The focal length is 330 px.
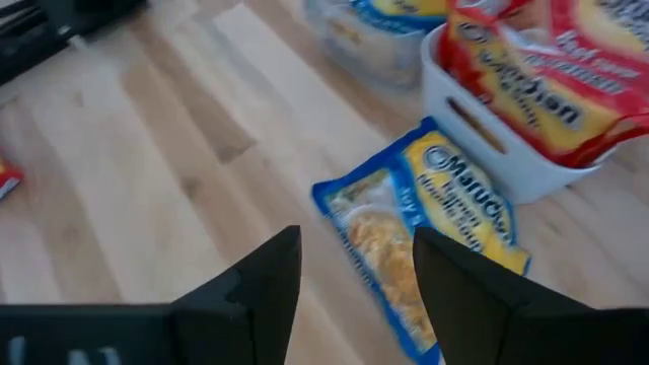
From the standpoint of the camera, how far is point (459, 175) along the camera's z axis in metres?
0.244

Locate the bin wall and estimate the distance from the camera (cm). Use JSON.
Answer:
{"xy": [487, 143], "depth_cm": 23.2}

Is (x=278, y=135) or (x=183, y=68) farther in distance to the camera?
(x=183, y=68)

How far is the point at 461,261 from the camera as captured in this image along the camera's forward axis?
3.06 inches

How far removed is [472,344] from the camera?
0.231 ft

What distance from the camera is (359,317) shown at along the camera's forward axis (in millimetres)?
245

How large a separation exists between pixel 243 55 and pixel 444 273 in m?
0.353

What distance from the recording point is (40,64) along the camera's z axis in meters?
0.405

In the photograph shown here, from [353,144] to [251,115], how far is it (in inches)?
4.32

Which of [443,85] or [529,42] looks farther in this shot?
[443,85]

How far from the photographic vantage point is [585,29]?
21.0cm

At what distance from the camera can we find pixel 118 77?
37.9 centimetres

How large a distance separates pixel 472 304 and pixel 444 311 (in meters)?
0.015

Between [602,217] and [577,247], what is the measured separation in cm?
3.3

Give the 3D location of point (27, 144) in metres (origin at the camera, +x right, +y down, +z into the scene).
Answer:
(-0.330, -0.043, 0.356)

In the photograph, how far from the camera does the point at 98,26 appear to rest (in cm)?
41.1

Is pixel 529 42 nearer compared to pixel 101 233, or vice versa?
pixel 529 42

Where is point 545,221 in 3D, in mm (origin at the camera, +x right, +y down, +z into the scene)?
(170, 30, 254)
